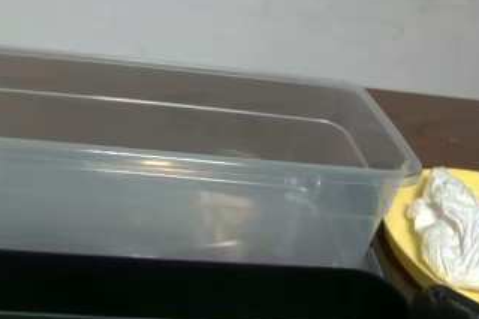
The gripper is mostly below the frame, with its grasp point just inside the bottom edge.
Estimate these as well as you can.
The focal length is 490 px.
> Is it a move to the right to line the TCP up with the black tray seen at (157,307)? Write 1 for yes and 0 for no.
0
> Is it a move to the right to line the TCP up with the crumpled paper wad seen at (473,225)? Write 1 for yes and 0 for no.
1
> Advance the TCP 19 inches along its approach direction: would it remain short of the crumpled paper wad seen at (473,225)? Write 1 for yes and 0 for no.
0
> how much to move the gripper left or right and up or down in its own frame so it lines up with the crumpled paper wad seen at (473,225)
right by 19.9 centimeters, down by 12.9 centimeters
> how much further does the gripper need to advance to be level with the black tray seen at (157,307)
14.5 centimeters
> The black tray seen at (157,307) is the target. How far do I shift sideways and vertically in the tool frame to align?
left by 2.0 centimeters, down by 14.2 centimeters
